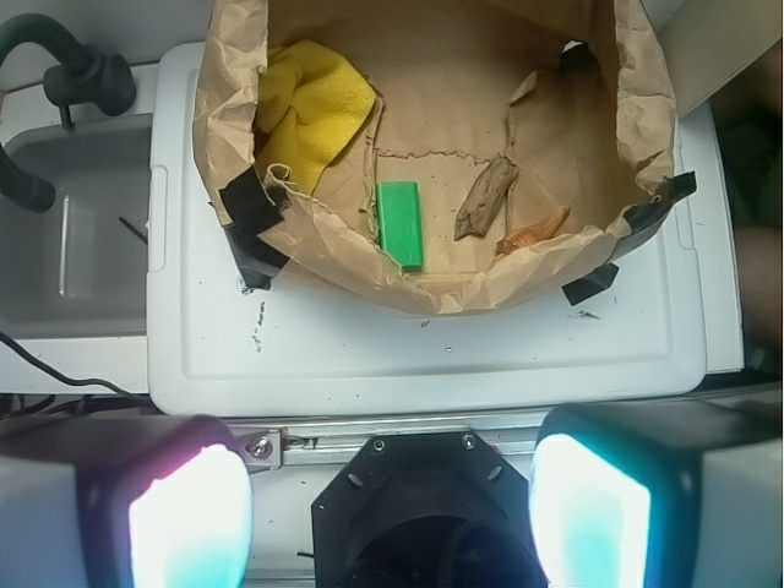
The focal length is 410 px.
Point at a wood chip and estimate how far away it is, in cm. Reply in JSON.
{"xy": [485, 199], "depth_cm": 27.7}
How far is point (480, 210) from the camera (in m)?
0.28
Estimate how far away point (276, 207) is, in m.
0.17
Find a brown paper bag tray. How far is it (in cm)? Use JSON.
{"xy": [234, 136], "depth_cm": 18.2}
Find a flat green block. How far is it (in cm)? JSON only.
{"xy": [399, 224], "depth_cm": 27.7}
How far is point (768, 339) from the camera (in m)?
0.28
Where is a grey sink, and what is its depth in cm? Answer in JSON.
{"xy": [75, 233], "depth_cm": 36.7}
